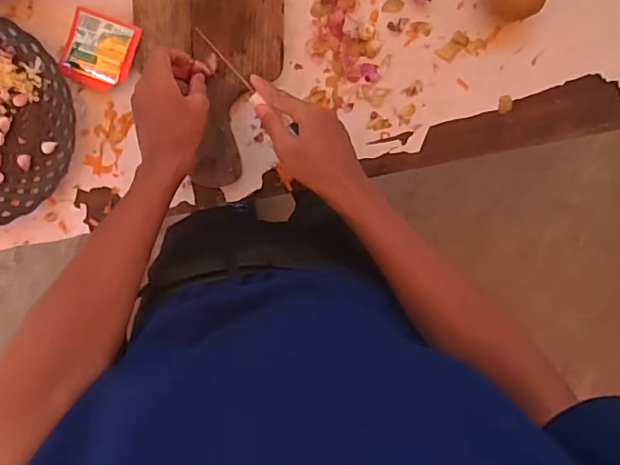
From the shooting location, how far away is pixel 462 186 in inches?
57.00

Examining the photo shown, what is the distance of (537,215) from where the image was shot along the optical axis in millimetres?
1514

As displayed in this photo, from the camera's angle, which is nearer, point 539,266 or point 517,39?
point 517,39

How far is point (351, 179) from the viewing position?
485mm

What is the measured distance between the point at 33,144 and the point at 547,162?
127.8 cm

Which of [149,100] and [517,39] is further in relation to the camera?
[517,39]

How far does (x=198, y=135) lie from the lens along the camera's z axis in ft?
1.702

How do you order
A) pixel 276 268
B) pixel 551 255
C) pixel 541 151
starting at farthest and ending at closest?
pixel 551 255 → pixel 541 151 → pixel 276 268

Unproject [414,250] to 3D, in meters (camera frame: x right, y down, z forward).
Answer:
(0.088, 0.015, 0.448)

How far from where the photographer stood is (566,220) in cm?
153.0

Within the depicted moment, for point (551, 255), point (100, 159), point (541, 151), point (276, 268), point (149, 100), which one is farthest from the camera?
point (551, 255)

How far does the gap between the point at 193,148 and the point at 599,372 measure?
1.663 m

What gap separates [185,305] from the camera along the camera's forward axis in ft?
1.292

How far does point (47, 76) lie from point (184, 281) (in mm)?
318

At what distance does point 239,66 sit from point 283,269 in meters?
0.271

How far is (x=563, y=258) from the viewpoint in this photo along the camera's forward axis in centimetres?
156.9

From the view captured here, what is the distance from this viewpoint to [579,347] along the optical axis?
1.681 meters

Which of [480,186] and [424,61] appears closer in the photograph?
[424,61]

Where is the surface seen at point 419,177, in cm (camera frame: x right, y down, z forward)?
(29.7, -15.2, 142.8)

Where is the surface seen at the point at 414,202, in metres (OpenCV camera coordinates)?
(0.291, -0.085, 1.463)

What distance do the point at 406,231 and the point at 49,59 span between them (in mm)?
433

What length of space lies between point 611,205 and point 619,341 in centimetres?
46.4

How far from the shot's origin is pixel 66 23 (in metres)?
0.572
